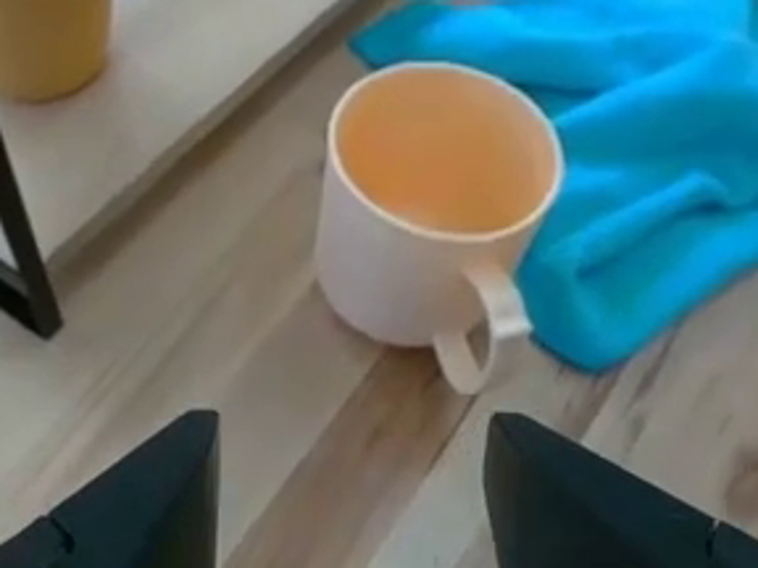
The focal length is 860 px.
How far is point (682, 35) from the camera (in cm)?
43.7
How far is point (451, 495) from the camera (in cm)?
33.6
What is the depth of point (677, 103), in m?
0.411
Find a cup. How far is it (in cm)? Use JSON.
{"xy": [446, 159], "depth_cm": 36.1}
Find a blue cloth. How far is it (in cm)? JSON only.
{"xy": [714, 119], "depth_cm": 41.2}
